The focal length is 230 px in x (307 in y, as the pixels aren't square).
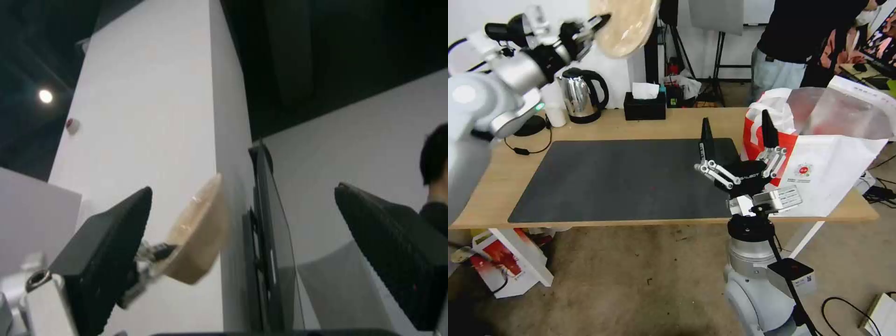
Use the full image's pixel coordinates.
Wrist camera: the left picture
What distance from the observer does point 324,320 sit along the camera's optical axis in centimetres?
150.9

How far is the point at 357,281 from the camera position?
4.299ft

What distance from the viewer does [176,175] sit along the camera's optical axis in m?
1.082

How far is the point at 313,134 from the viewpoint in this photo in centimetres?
290.3

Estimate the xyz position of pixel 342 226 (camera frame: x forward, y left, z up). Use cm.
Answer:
(242.6, -125.8, -47.5)

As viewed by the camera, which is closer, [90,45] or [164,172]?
[164,172]

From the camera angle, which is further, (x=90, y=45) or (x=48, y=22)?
(x=48, y=22)

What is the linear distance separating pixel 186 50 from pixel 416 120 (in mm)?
2661

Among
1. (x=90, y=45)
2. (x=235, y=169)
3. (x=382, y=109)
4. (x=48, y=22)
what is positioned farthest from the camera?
(x=382, y=109)

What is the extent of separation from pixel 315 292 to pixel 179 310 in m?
1.057

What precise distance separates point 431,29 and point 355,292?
8.141ft

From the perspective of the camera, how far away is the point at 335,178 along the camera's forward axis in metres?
2.618

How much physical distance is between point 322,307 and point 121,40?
2052mm

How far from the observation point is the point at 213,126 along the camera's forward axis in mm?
1093

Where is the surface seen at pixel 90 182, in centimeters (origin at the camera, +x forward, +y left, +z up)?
(131.1, 78.7, -6.5)

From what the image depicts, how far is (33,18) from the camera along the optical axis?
230.9 centimetres

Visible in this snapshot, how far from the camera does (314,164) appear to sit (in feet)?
9.080

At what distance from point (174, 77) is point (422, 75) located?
9.978 feet

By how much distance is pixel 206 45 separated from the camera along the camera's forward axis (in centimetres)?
131.9

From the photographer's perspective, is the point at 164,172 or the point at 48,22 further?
the point at 48,22

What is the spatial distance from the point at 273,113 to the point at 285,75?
53.5 centimetres

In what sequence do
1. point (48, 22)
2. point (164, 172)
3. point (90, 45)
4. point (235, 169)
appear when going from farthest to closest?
point (48, 22), point (90, 45), point (235, 169), point (164, 172)

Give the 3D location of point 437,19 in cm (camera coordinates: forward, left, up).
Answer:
(239.0, -224.3, 117.2)
